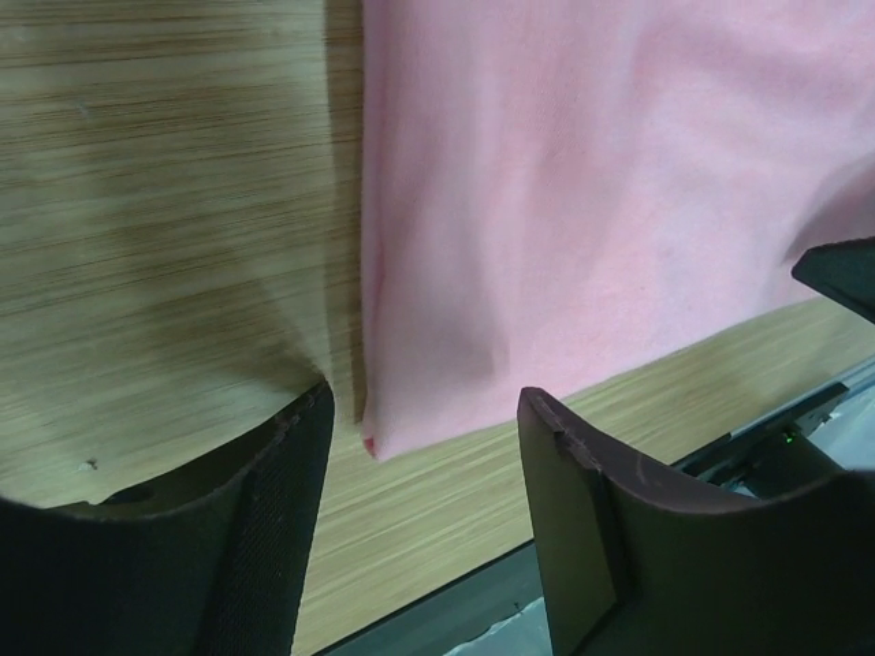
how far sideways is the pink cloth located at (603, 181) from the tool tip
right: 4.6cm

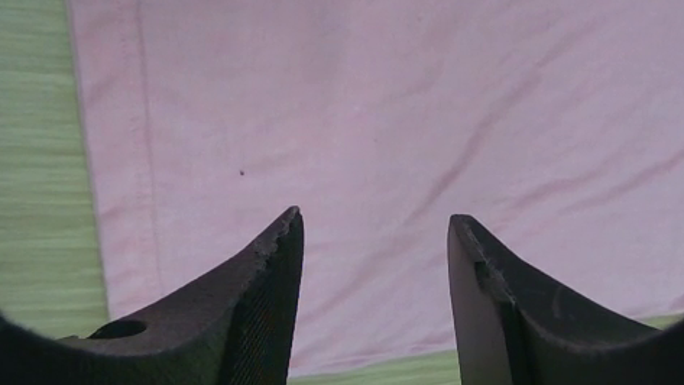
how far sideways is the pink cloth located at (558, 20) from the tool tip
right: 8.1cm

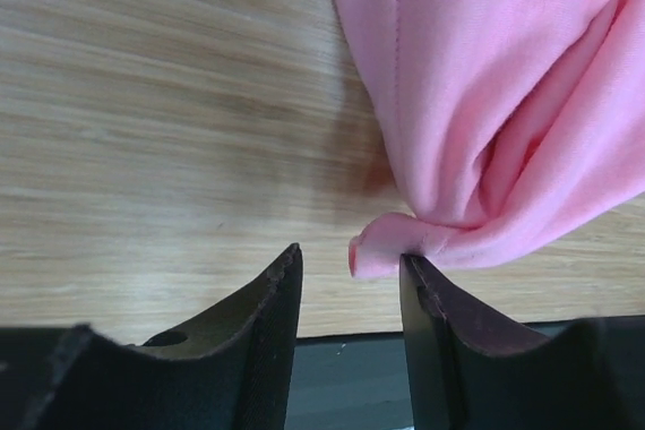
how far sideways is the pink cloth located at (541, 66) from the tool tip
right: 5.5cm

